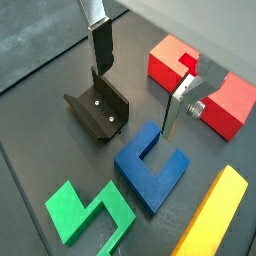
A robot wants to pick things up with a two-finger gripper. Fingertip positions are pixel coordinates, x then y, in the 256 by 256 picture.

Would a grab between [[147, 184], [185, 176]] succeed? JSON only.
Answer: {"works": false, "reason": "finger_hits_object"}

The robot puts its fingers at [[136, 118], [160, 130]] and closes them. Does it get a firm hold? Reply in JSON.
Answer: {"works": false, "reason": "slips"}

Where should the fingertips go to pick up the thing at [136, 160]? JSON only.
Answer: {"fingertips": [[127, 195], [149, 168]]}

